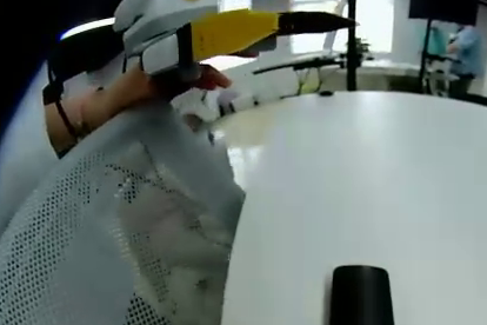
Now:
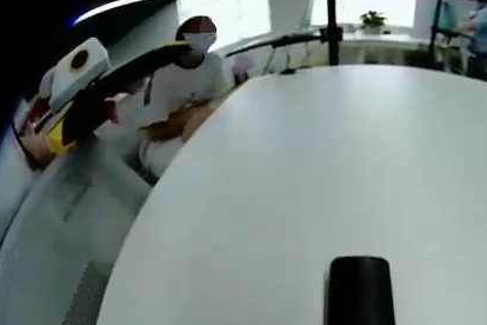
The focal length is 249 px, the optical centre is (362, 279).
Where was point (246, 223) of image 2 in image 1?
[430, 231]
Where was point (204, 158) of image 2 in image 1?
[308, 165]
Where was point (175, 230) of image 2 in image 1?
[333, 236]
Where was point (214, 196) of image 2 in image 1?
[365, 203]
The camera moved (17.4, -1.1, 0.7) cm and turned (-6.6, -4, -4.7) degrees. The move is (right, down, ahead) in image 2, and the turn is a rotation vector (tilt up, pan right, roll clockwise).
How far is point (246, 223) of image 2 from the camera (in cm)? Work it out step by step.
Match in image 1: (430, 231)
Lens distortion: too large to triangulate
Depth: about 18.9 cm
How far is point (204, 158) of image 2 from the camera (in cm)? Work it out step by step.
Match in image 1: (308, 165)
Lens distortion: too large to triangulate
Depth: about 25.0 cm
